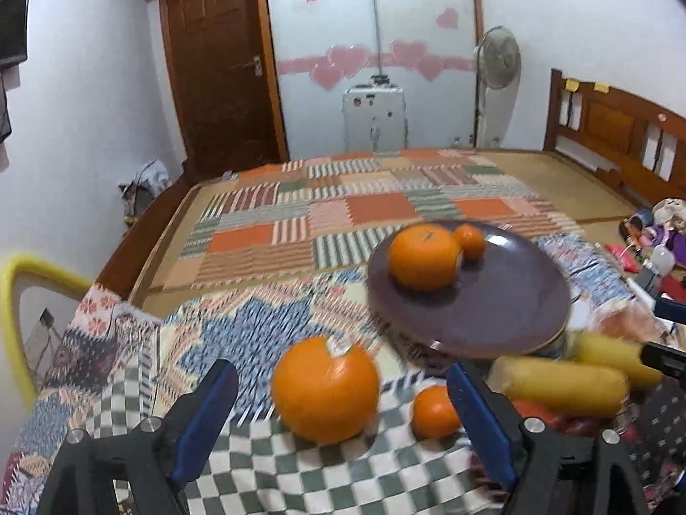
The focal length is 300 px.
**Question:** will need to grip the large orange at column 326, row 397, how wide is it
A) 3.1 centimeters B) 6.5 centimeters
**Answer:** B

